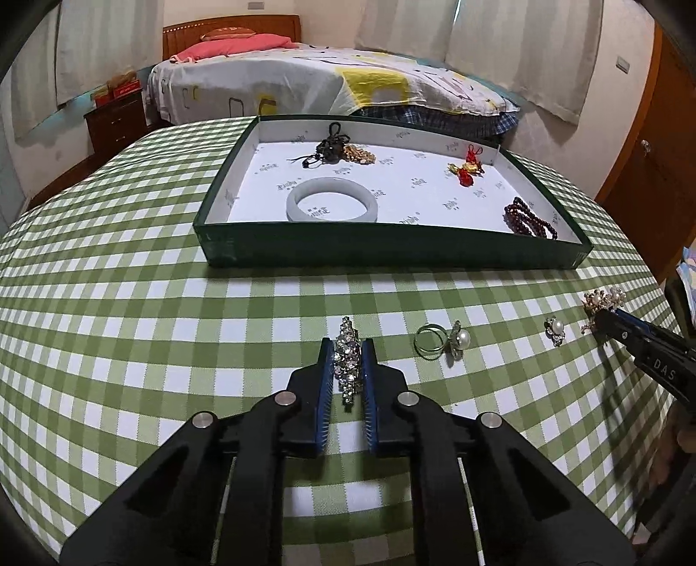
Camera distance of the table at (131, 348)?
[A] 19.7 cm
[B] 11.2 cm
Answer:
B
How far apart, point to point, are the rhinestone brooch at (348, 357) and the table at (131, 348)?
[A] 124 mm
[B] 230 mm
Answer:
A
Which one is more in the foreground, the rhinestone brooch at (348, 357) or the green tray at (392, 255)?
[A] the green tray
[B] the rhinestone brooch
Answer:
B
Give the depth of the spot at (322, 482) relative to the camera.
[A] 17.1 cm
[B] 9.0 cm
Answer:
B
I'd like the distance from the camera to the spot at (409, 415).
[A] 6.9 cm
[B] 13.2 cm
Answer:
A
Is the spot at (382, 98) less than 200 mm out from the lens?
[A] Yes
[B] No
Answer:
B
